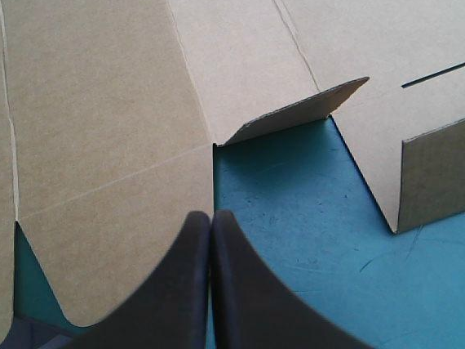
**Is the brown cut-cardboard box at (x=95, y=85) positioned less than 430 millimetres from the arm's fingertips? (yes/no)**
yes

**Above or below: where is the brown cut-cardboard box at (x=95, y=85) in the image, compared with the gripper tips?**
above

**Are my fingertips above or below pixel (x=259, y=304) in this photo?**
above

